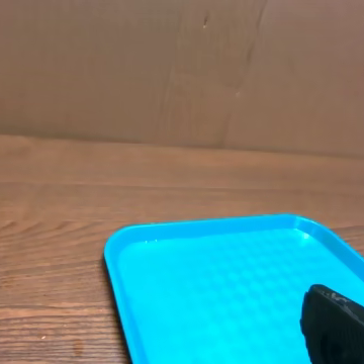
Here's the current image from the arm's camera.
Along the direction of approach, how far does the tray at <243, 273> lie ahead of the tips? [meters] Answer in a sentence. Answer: Along the tool axis, the tray at <243, 273> sits beyond the tool tip by 0.205 m.
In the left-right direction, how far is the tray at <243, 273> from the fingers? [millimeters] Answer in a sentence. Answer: The left/right displacement of the tray at <243, 273> relative to the tool tip is 109 mm to the right.
